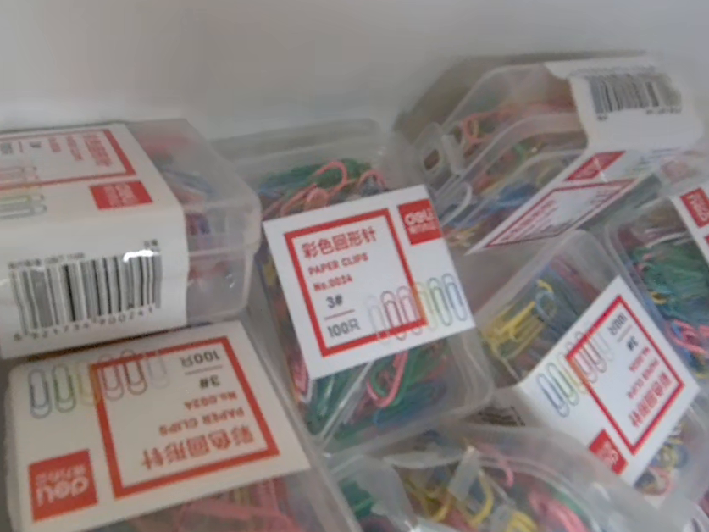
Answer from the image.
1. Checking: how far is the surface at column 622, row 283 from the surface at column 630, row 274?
That's roughly 0.8 cm.
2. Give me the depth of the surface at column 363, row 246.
14.0 cm from the camera.
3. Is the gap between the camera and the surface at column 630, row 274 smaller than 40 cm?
Yes
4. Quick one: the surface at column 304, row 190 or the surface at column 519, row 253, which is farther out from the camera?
I think the surface at column 519, row 253.
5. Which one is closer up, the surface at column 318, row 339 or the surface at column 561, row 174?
It looks like the surface at column 318, row 339 is nearer.
